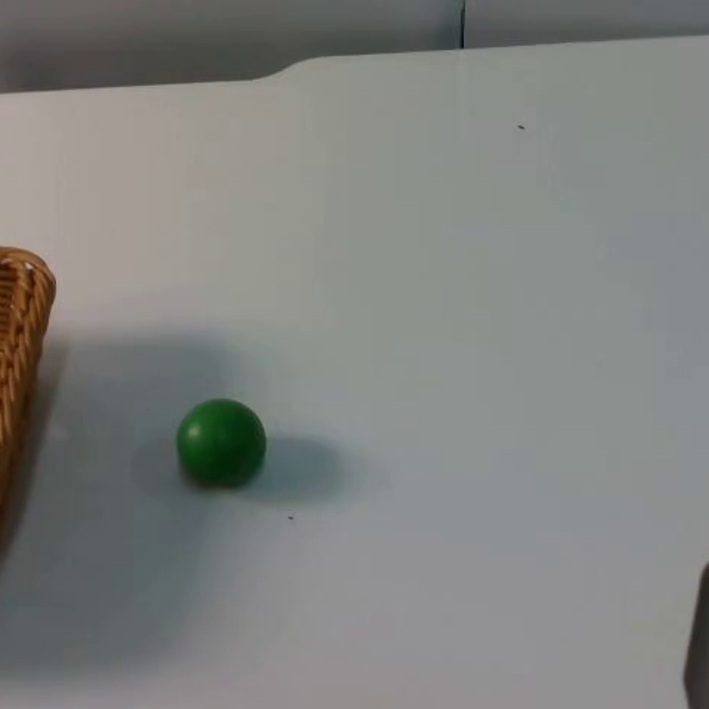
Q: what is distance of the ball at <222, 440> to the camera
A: 44.3 centimeters
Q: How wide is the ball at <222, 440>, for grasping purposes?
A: 4.4 centimeters
